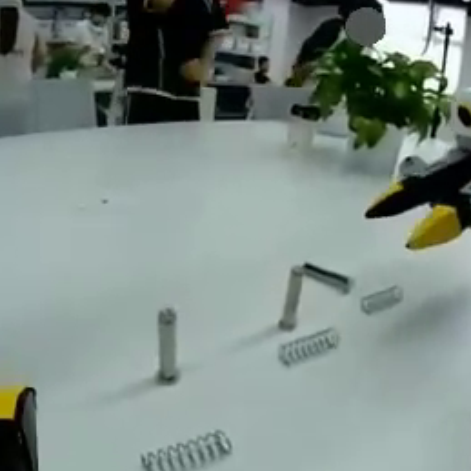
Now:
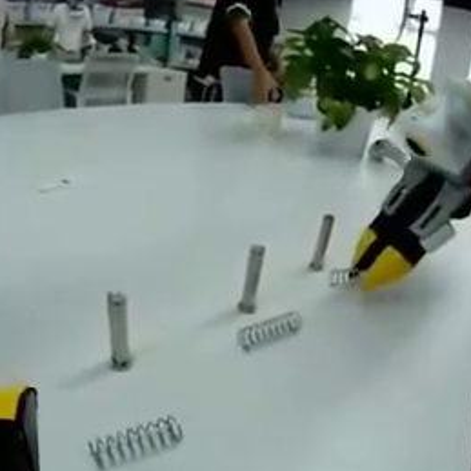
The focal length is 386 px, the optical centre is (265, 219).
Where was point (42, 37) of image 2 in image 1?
[72, 54]
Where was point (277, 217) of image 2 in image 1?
[312, 236]
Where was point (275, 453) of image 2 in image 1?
[316, 463]
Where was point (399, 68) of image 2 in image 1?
[427, 84]
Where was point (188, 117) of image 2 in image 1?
[221, 135]
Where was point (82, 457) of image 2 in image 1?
[135, 469]
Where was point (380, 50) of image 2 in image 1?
[408, 67]
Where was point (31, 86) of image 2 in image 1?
[63, 104]
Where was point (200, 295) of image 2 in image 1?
[242, 313]
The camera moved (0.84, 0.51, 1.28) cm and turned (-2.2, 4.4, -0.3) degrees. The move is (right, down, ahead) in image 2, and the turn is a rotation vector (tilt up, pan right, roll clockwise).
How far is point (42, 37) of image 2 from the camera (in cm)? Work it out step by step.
Match in image 1: (72, 54)
Lens distortion: too large to triangulate
Depth ~ 287.7 cm
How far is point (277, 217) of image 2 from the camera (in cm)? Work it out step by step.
Match in image 1: (312, 236)
Lens distortion: small
With the camera's turn undone = (312, 236) rotated by (2.2, -4.4, 0.3) degrees = (282, 221)
Shift in x = 282 - 277 = 5 px, too small to triangulate
Depth ~ 50.6 cm
